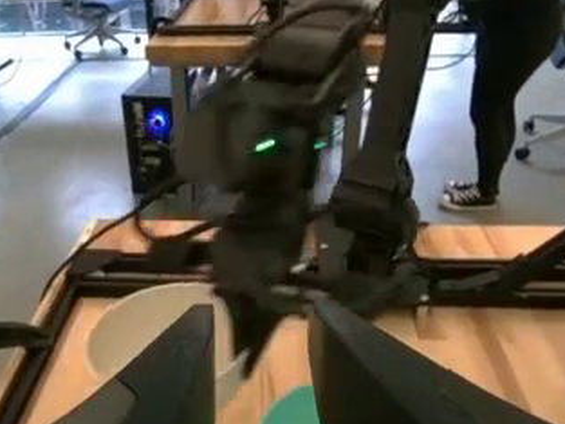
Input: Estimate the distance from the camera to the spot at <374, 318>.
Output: 69.6 cm
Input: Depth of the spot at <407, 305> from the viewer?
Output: 71.5 cm
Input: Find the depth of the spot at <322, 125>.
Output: 44.9 cm
